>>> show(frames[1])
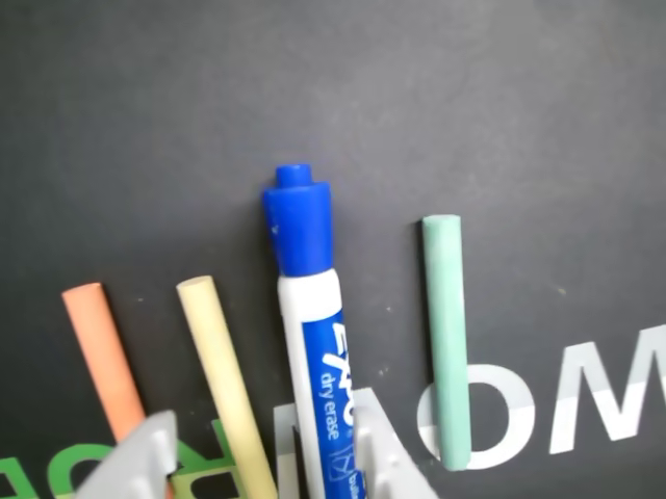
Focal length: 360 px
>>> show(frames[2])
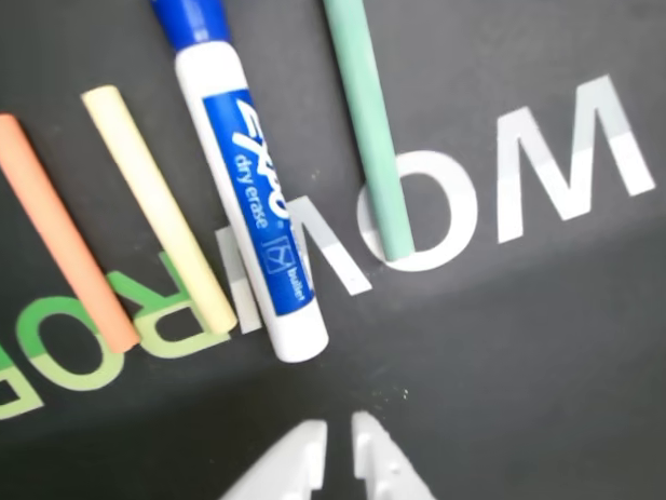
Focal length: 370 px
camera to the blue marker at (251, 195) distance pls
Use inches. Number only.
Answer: 4.0
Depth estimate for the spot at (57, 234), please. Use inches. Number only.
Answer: 4.5
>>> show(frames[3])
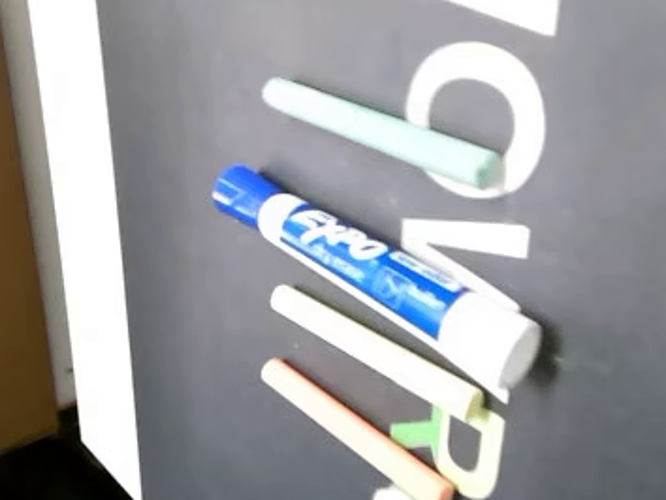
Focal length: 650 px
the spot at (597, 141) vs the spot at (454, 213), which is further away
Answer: spot at (454, 213)
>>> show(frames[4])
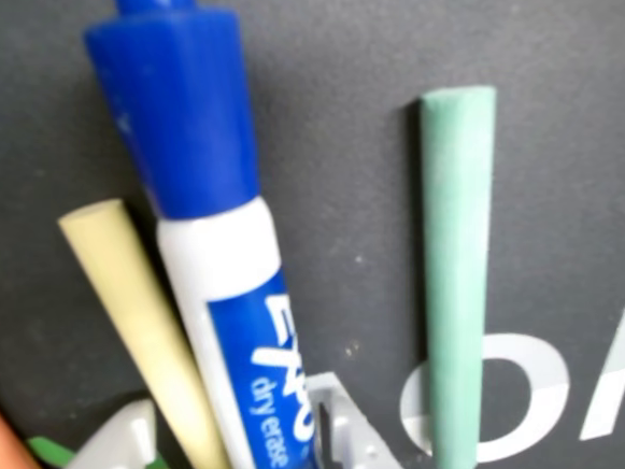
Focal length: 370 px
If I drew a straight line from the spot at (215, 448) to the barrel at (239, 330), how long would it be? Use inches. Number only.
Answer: 1.4
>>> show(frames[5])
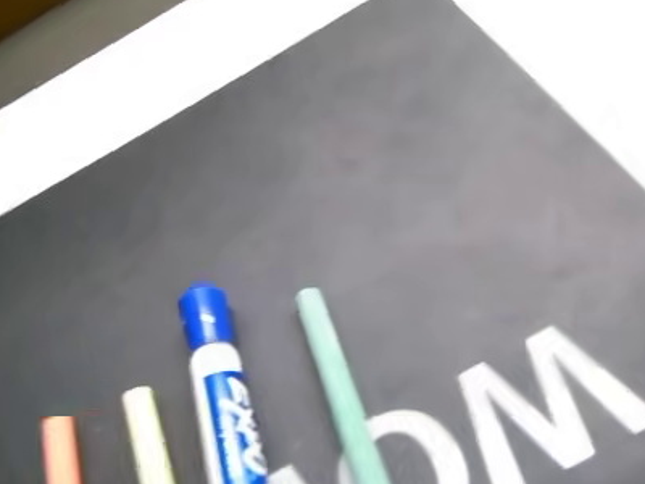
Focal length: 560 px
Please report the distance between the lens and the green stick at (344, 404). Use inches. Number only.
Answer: 6.8
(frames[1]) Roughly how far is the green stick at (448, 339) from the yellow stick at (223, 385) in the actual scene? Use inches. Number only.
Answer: 2.6
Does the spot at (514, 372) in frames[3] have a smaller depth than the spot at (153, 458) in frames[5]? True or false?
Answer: True
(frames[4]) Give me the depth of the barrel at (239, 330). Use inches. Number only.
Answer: 2.1
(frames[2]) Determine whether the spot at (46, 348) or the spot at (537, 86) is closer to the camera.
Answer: spot at (537, 86)
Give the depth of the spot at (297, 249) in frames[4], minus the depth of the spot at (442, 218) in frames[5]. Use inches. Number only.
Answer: -5.5
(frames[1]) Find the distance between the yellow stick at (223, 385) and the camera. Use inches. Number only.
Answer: 4.2
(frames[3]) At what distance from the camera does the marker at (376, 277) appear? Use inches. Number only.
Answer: 6.9
